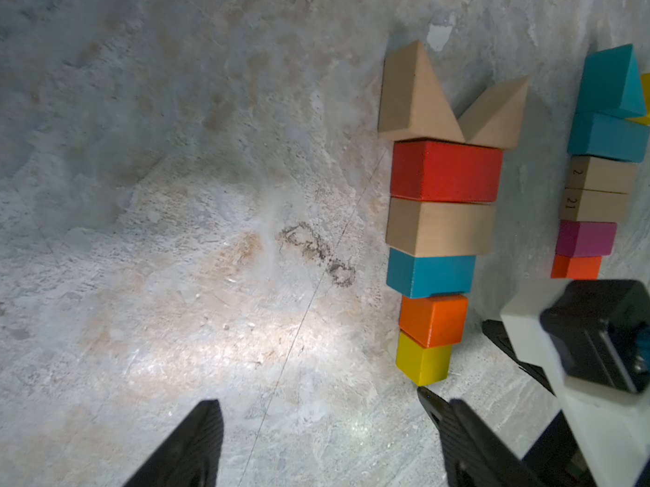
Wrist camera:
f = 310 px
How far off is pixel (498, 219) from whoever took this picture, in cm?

I'd say 23.6 cm.

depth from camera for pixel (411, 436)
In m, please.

I'd estimate 0.246 m.

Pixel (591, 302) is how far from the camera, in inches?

Roughly 5.3 in from the viewpoint.

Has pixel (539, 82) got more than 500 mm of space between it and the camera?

No.

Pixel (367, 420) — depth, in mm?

That's 223 mm.

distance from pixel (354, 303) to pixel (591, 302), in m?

Best guess: 0.117 m.

